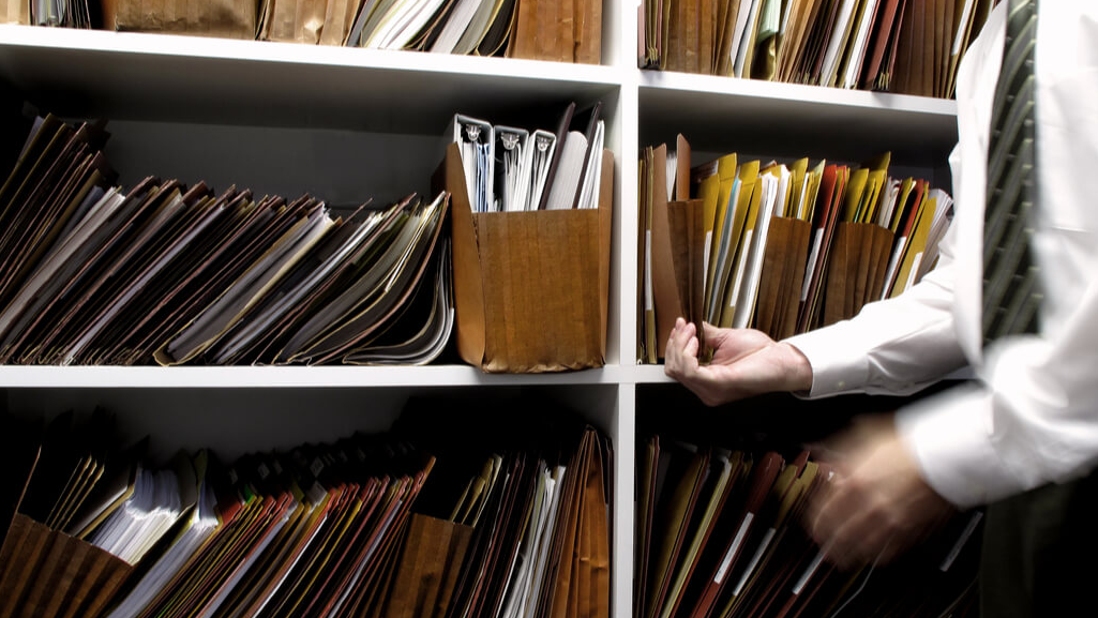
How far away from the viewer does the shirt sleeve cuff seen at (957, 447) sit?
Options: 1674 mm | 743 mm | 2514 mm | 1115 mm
743 mm
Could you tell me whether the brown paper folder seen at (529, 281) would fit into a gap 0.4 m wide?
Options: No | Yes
Yes
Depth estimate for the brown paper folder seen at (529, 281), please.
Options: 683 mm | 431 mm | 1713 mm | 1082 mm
1082 mm
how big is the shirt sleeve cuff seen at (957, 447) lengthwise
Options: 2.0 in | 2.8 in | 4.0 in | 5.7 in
4.0 in
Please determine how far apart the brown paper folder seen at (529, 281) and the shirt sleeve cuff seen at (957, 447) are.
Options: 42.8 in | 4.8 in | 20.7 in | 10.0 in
20.7 in
